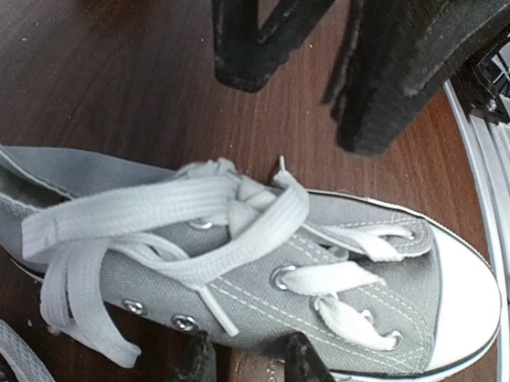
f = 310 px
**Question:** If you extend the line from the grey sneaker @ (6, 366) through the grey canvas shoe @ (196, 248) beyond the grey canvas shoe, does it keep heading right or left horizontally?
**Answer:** right

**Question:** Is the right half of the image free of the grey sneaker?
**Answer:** yes

